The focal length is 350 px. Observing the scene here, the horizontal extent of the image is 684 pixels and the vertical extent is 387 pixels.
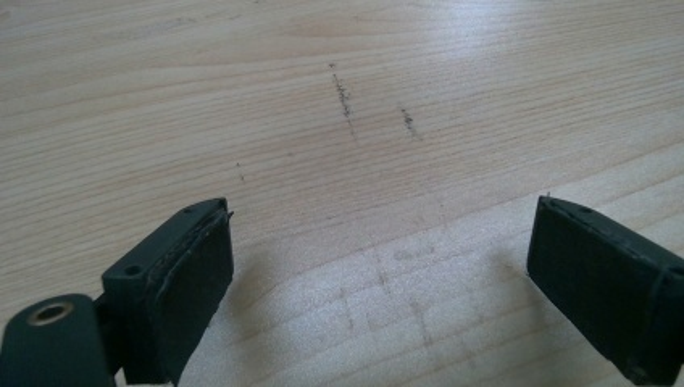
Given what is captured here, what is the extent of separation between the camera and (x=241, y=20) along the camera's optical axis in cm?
16.8

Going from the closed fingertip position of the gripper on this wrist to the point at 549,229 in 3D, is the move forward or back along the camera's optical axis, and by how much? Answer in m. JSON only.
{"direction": "back", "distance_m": 0.032}

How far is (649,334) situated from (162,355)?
0.282 ft

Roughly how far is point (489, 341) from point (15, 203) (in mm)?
167

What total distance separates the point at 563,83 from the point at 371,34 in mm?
82

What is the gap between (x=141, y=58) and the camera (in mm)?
160

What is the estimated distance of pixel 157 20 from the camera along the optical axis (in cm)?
17.2

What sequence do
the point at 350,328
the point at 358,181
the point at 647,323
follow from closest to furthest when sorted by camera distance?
the point at 647,323, the point at 350,328, the point at 358,181

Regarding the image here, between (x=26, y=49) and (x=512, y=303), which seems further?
(x=26, y=49)

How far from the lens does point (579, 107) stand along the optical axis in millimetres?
131

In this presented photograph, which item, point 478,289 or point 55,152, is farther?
point 55,152

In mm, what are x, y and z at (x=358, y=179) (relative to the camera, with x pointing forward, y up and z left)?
(122, 5, -6)

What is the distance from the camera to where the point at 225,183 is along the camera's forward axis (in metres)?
0.125

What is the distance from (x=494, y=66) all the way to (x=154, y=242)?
13.9cm

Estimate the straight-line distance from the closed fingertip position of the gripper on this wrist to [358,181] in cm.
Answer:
1.5

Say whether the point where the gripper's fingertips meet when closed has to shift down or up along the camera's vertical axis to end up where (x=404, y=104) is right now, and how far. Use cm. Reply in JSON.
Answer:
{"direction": "up", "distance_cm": 4.3}

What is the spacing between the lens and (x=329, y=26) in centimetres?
16.1

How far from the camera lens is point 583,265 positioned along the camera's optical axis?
0.239 ft

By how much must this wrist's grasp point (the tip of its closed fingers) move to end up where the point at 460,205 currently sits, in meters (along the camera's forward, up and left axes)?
(0.002, 0.004, -0.029)

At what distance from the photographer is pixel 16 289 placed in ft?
0.367

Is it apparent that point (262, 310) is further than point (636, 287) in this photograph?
Yes

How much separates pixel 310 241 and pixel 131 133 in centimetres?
8.8

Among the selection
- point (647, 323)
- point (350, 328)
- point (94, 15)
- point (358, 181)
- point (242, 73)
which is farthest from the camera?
point (94, 15)

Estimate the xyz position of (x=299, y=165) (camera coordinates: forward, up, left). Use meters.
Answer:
(0.127, 0.010, 0.016)

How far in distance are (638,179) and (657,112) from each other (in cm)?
3.3

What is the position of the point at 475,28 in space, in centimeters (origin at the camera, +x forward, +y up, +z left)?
(15.5, 7.4, -5.9)

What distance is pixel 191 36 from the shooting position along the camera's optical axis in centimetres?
16.5
